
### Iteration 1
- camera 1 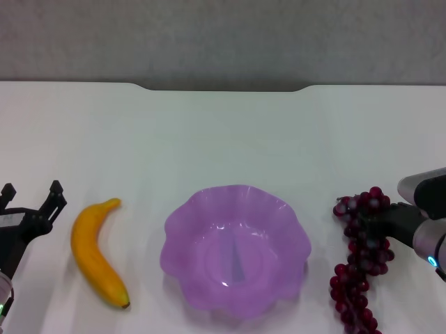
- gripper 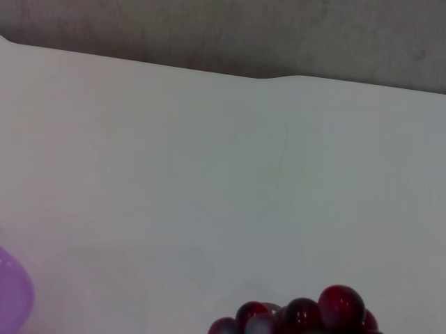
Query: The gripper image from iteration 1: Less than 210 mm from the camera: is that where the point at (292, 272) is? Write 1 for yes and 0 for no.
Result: 0
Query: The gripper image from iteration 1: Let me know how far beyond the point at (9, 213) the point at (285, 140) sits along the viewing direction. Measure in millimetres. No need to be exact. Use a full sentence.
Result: Compared with the point at (9, 213), the point at (285, 140) is farther from the lens by 91 mm.

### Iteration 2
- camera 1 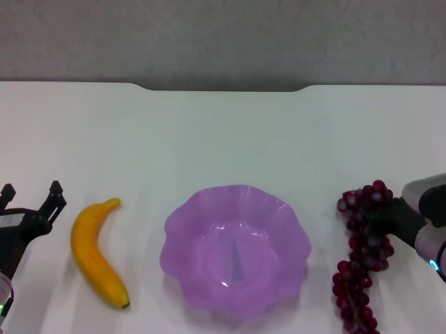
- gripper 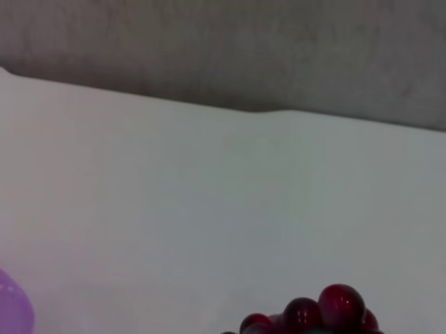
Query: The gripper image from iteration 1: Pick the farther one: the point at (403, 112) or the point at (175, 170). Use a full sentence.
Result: Between the point at (175, 170) and the point at (403, 112), the one that lies farther from the camera is the point at (403, 112).
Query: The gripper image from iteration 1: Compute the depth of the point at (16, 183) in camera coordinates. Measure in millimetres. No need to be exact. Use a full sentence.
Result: The range from the camera to the point at (16, 183) is 330 mm.
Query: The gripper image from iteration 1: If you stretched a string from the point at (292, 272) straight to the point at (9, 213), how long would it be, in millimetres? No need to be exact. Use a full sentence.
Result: The straight-line distance between the point at (292, 272) and the point at (9, 213) is 202 mm.
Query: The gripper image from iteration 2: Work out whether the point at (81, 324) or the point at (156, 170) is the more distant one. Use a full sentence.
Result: When the point at (81, 324) and the point at (156, 170) are compared by camera distance, the farther is the point at (156, 170).
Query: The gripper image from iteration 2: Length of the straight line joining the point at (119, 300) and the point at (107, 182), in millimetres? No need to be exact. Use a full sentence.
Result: From the point at (119, 300) to the point at (107, 182) it is 133 mm.
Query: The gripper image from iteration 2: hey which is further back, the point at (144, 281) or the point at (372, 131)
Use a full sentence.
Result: Of the pair the point at (144, 281) and the point at (372, 131), the one farther out is the point at (372, 131).
